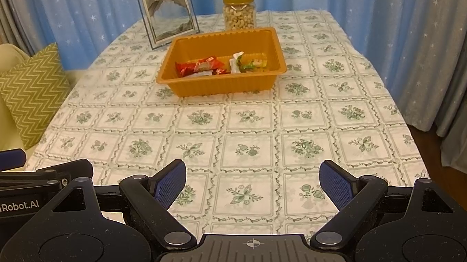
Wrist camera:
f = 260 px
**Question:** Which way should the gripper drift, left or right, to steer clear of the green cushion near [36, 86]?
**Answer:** Right.

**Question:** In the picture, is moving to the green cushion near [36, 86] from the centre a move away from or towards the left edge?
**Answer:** Towards.

